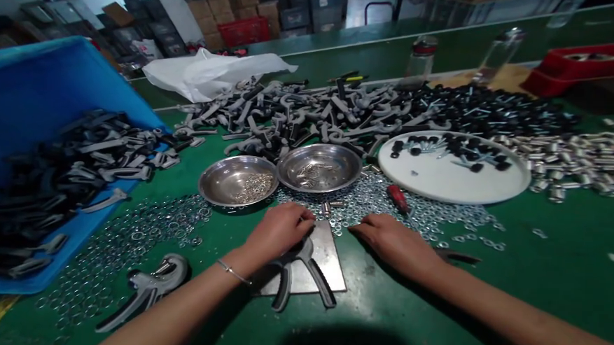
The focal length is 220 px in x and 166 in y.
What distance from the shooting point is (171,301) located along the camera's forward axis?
0.752 ft

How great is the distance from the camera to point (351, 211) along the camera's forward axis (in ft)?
1.522

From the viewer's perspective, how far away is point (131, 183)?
57.6 centimetres

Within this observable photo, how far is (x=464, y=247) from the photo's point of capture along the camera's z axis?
15.79 inches

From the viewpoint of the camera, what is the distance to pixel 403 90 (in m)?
0.801

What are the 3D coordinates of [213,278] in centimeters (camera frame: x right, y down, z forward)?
(-11.0, 16.5, 24.8)

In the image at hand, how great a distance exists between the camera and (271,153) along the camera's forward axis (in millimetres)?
569

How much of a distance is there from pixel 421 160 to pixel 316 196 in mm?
277

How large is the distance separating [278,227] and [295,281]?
0.495ft

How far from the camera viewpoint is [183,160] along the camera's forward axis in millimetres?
638

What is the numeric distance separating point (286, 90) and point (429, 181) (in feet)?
1.985

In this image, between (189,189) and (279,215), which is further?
(189,189)

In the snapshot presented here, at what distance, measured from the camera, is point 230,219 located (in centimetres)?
47.3

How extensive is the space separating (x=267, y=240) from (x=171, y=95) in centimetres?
123.4

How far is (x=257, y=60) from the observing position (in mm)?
893

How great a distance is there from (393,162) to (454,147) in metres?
0.157

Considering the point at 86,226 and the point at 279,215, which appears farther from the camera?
the point at 86,226

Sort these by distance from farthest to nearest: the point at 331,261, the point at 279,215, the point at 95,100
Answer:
the point at 95,100
the point at 331,261
the point at 279,215

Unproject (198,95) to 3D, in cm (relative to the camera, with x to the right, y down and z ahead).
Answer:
(-42.6, -40.0, 79.0)

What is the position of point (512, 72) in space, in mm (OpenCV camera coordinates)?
(663, -438, 785)

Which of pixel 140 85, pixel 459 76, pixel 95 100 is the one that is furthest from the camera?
pixel 140 85

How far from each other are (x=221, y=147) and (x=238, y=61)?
1.654 ft

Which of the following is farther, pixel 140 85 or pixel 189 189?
pixel 140 85
